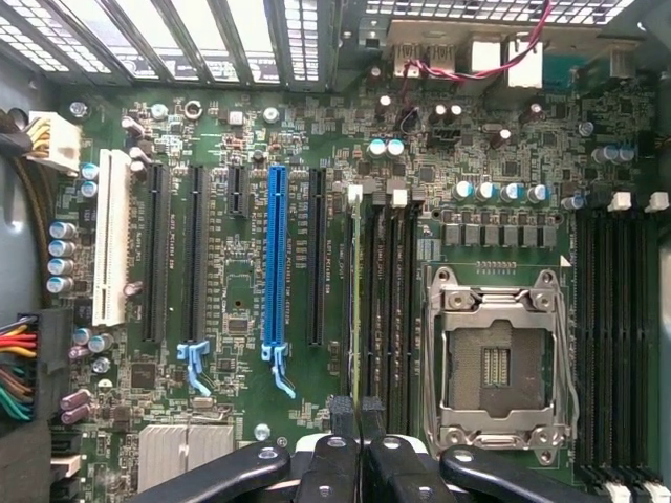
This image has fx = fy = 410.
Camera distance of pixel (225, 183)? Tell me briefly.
Somewhere near 8.6 inches.
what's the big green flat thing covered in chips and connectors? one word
motherboard
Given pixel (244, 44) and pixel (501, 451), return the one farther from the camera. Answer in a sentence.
Pixel (501, 451) is the farther one.
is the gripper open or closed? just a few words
closed, or very nearly
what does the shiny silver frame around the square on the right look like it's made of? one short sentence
it looks like it's made of metal.
